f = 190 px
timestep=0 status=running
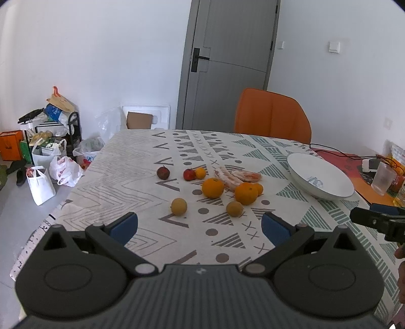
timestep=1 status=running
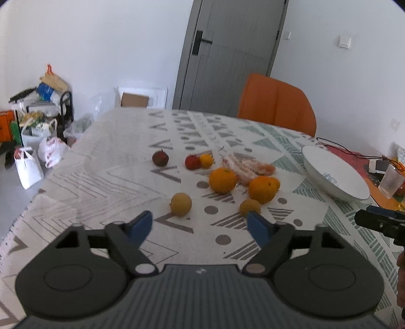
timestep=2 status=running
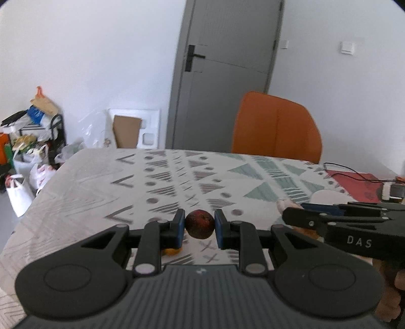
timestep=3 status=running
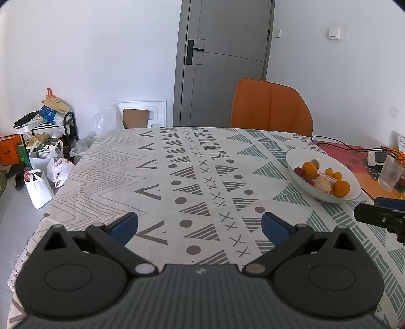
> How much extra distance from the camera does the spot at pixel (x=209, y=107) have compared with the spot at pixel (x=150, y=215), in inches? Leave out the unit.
57.4
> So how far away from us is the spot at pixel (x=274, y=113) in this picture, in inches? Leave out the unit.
34.0
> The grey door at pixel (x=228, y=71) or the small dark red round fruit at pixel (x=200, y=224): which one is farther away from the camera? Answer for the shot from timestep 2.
grey door
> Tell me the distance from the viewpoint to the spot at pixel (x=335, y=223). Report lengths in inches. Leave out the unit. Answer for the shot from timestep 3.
10.8
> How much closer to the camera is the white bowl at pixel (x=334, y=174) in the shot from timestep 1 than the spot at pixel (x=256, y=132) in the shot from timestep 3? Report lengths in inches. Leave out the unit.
8.2
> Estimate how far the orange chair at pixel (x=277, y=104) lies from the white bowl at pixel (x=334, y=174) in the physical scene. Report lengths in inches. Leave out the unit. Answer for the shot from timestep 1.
22.2
